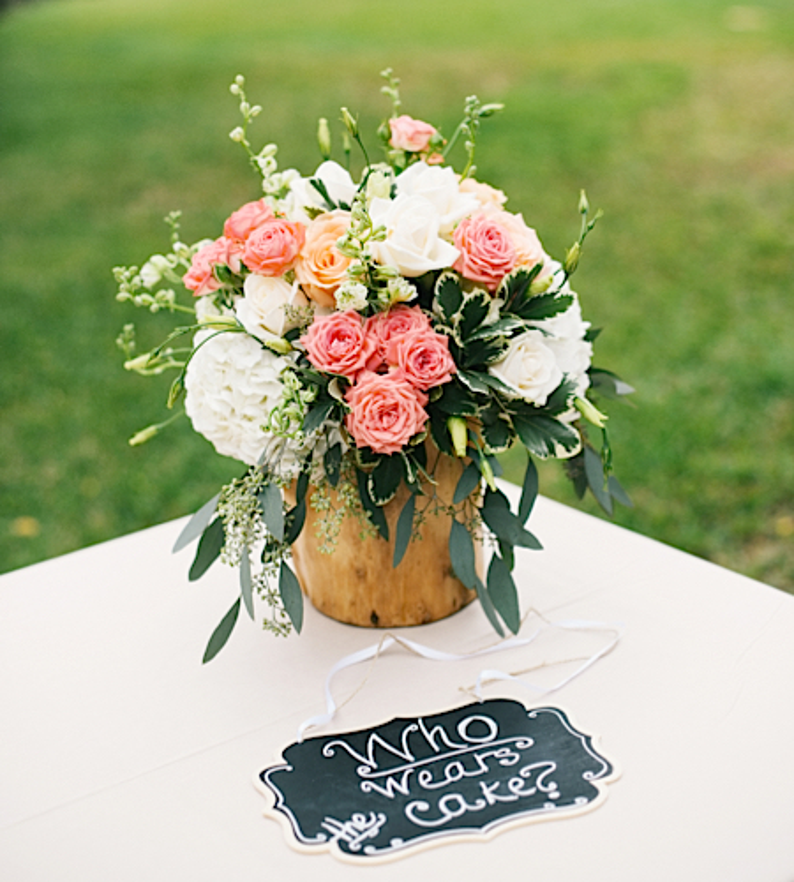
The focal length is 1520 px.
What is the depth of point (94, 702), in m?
1.066
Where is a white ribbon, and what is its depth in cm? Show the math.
Position in the image: (468, 657)
Endpoints: (299, 727), (620, 635)
Size in the image = √((620 - 299)² + (727 - 635)²) = 334 px
True size ≈ 24.9 cm
Distance = focal length · true size / size in the image = 1520 · 24.9 / 334 = 113.3 cm
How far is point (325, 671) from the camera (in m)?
1.091
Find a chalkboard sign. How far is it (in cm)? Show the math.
Position in the image: (434, 780)
Endpoints: (269, 812), (600, 755)
Size in the image = √((600 - 269)² + (812 - 755)²) = 336 px
True size ≈ 21.6 cm
Distance = focal length · true size / size in the image = 1520 · 21.6 / 336 = 97.7 cm
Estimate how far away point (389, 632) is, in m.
1.131
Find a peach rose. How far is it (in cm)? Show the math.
Position in the image: (323, 258)
Endpoints: (316, 302), (330, 212)
Size in the image = √((330 - 316)² + (302 - 212)²) = 91 px
True size ≈ 6.2 cm
Distance = focal length · true size / size in the image = 1520 · 6.2 / 91 = 103.6 cm
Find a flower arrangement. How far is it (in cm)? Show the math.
Position in the image: (374, 357)
Endpoints: (385, 71), (396, 563)
Size in the image = √((396 - 385)² + (563 - 71)²) = 492 px
True size ≈ 33.8 cm
Distance = focal length · true size / size in the image = 1520 · 33.8 / 492 = 104.4 cm
